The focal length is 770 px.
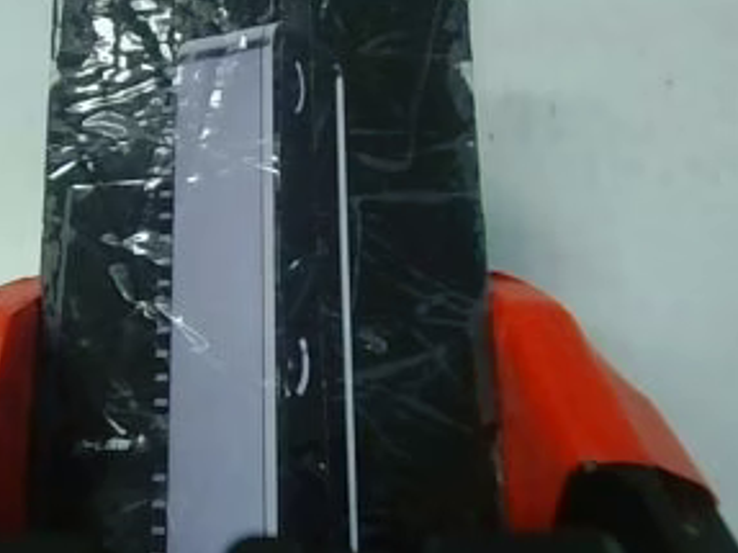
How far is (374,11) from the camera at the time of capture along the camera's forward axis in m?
0.118

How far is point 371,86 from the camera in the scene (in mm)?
114

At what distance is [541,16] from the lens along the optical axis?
0.525ft

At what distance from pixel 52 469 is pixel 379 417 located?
0.043m

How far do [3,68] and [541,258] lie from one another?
10.9cm

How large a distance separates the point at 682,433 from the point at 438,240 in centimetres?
5.0

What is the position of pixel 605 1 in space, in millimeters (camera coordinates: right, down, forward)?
(44, -52, 162)

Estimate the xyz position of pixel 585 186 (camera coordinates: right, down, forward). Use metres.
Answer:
(0.036, -0.015, 0.142)

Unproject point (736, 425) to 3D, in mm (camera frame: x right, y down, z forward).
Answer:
(55, 23, 123)

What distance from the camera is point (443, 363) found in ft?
0.329

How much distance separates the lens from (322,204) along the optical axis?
0.107m

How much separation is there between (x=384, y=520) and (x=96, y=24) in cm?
8.4

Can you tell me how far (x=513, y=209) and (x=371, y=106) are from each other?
0.038 meters

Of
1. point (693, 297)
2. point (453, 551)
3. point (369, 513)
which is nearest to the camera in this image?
point (453, 551)

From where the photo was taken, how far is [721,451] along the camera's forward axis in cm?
12.1

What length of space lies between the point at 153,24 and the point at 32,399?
58 millimetres

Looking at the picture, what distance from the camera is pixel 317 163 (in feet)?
0.357

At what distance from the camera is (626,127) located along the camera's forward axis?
14.8cm

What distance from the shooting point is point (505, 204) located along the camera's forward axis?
140 mm

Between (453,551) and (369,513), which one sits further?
(369,513)

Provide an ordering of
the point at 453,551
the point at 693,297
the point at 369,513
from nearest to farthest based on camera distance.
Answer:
the point at 453,551, the point at 369,513, the point at 693,297

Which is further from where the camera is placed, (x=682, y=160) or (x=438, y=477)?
(x=682, y=160)

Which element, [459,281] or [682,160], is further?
[682,160]
